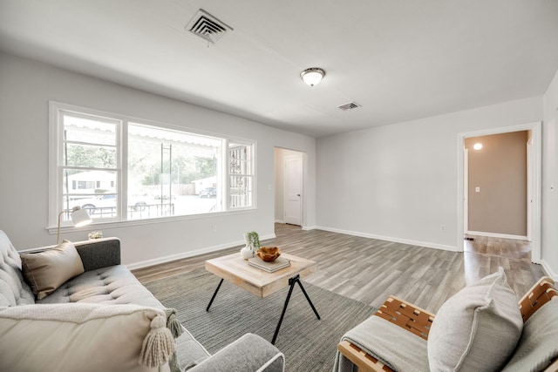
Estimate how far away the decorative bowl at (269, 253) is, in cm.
203.3
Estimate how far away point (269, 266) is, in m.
1.987
